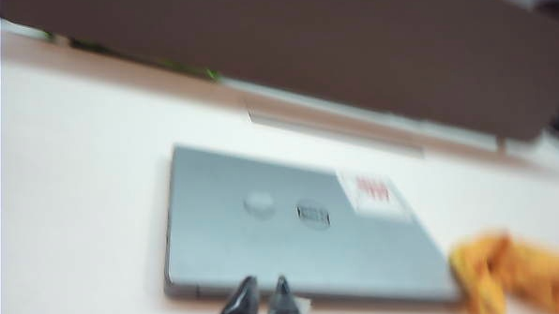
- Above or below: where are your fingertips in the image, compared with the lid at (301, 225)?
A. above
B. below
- B.
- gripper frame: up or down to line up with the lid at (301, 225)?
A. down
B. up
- A.
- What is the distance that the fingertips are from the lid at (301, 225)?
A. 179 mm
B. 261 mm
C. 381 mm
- C.
